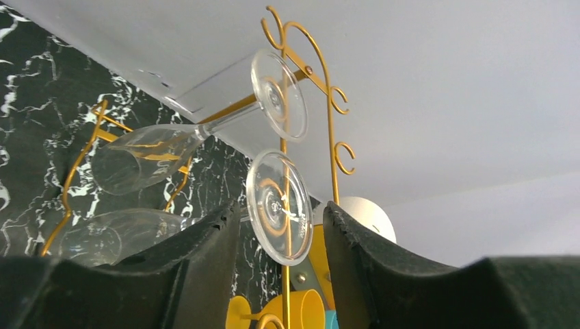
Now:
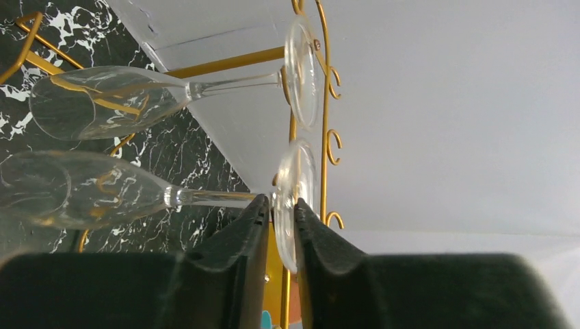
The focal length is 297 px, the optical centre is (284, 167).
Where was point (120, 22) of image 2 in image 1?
[138, 89]
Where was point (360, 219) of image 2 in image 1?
[419, 189]
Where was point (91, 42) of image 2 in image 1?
[121, 119]
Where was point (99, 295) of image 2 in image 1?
on the gripper
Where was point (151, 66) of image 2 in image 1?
[176, 115]
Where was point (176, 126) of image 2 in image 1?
[214, 159]
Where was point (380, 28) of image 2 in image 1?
[379, 13]
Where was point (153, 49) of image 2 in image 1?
[173, 99]
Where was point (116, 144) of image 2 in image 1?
[168, 199]
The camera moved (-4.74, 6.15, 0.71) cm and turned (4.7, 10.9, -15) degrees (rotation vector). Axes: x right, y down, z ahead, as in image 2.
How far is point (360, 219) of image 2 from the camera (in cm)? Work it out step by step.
Match in image 1: (419, 189)
Lens distortion: small
With the camera's turn undone = (419, 189) rotated by (-4.7, -10.9, 15) degrees = (345, 237)
Disparity in y = 237 − 219 = 18 px
Pixels from centre = 237 − 167 = 70 px
Depth = (focal length × move down − pixels from centre × move ahead) / disparity = (297 × 6.15 − 70 × 0.71) / 18 = (1826.55 − 49.7) / 18 = 1776.85 / 18 = 98.7 cm
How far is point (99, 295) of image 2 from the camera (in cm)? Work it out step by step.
Match in image 1: it moves with the camera, so can't triangulate
Depth by eye ≈ 3.0 cm
